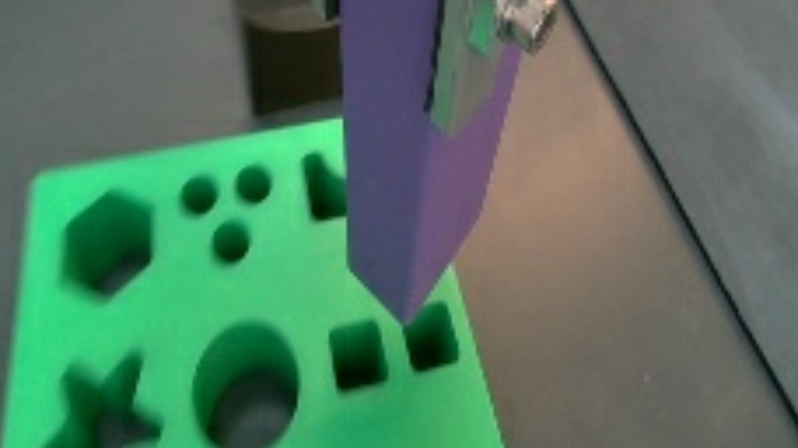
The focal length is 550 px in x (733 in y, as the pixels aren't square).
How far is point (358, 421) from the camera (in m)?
0.267
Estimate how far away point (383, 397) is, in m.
0.273
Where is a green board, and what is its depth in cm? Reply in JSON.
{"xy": [204, 397], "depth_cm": 29.0}
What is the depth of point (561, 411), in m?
0.325
